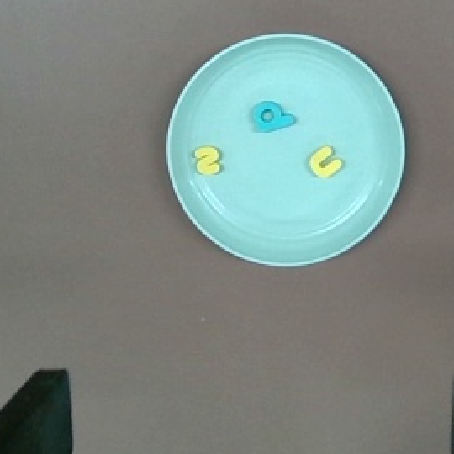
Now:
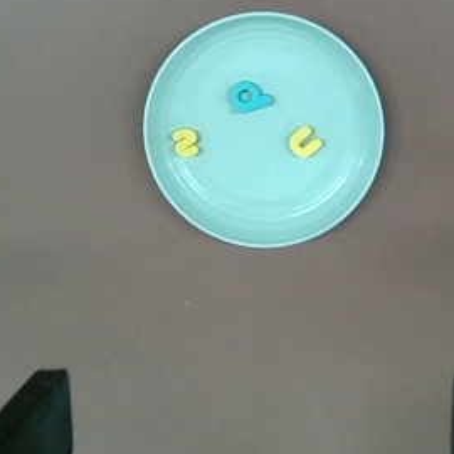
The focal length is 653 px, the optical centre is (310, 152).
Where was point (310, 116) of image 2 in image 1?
[331, 137]
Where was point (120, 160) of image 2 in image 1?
[141, 176]
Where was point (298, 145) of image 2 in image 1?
[318, 165]
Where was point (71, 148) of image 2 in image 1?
[94, 164]
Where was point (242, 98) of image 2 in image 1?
[265, 117]
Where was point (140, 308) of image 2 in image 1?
[157, 324]
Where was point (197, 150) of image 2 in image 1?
[219, 168]
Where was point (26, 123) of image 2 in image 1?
[50, 138]
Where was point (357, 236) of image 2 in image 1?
[374, 256]
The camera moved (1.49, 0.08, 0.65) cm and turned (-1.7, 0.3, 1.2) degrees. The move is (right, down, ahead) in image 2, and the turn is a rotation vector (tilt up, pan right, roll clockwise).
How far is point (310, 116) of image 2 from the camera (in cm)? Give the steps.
Same point in image 1: (331, 137)
Lens distortion: small
Corrected for the turn = (331, 137) rotated by (1.7, -0.3, -1.2) degrees = (327, 117)
Disparity in x = 327 - 310 = 17 px
Pixels from centre = 327 - 310 = 17 px
Depth = (focal length · move right - pixels from centre · move ahead) / disparity = (653 · 1.49 - 17 · 0.65) / 17 = (972.97 - 11.05) / 17 = 961.92 / 17 = 56.6 cm
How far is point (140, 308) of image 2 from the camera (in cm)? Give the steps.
Same point in image 1: (157, 324)
Lens distortion: small
Corrected for the turn = (157, 324) rotated by (1.7, -0.3, -1.2) degrees = (158, 307)
Disparity in x = 158 - 140 = 18 px
Pixels from centre = 158 - 310 = -152 px
Depth = (focal length · move right - pixels from centre · move ahead) / disparity = (653 · 1.49 - (-152) · 0.65) / 18 = (972.97 - (-98.8)) / 18 = 1071.77 / 18 = 59.5 cm
